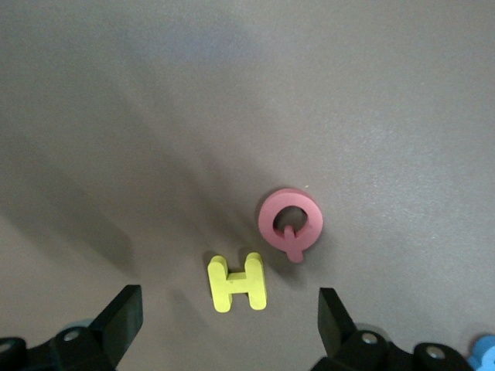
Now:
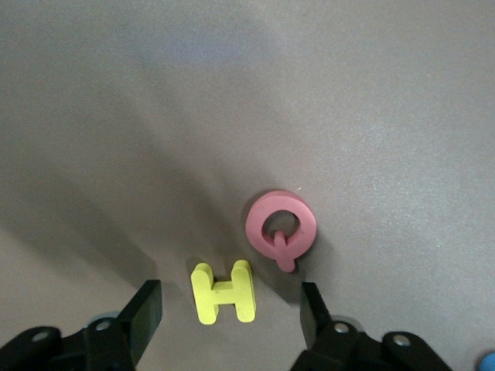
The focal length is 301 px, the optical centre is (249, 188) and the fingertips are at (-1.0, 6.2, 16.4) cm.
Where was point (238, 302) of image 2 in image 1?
[251, 291]
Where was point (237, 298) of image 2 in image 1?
[249, 288]
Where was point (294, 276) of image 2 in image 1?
[302, 266]
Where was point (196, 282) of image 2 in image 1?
[212, 273]
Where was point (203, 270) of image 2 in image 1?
[218, 262]
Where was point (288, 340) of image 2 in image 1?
[297, 327]
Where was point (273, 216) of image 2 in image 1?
[283, 211]
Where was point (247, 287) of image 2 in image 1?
[260, 278]
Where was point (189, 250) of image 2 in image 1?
[205, 243]
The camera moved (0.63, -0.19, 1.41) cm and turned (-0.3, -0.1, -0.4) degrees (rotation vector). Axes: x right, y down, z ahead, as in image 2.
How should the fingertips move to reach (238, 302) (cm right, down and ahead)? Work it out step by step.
Same point in image 1: (251, 291)
Lens distortion: small
Corrected for the turn = (251, 291) rotated by (0.3, 0.1, 0.4) degrees = (251, 289)
Shift in x = 251 - 238 = 13 px
Pixels from centre = 251 - 249 = 2 px
Depth = (focal length · move right - pixels from centre · move ahead) / shift = (301 · 0.63 - 2 · 1.41) / 13 = (189.63 - 2.82) / 13 = 186.81 / 13 = 14.4 cm
Right of the camera = (x - centre x) · depth / focal length = (238 - 249) · 14.4 / 301 = -0.5 cm
Down from the camera = (y - centre y) · depth / focal length = (302 - 188) · 14.4 / 301 = 5.5 cm
Offset = (right, down, depth) - fingertips = (-0.5, 5.5, 14.4) - (-1.0, 6.2, 16.4) = (0.5, -0.7, -2.0) cm
Is that point where the fingertips would close? yes
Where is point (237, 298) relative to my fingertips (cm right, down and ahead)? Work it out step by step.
Same point in image 1: (249, 288)
Lens distortion: small
Corrected for the turn = (249, 288) rotated by (0.3, 0.1, 0.4) degrees = (249, 286)
Shift in x = 249 - 237 = 12 px
Pixels from centre = 249 - 249 = 0 px
Depth = (focal length · move right - pixels from centre · move ahead) / shift = (301 · 0.63 - 0 · 1.41) / 12 = (189.63 - 0) / 12 = 189.63 / 12 = 15.8 cm
Right of the camera = (x - centre x) · depth / focal length = (237 - 249) · 15.8 / 301 = -0.6 cm
Down from the camera = (y - centre y) · depth / focal length = (298 - 188) · 15.8 / 301 = 5.8 cm
Offset = (right, down, depth) - fingertips = (-0.6, 5.8, 15.8) - (-1.0, 6.2, 16.4) = (0.4, -0.4, -0.6) cm
Is that point where the fingertips would close? yes
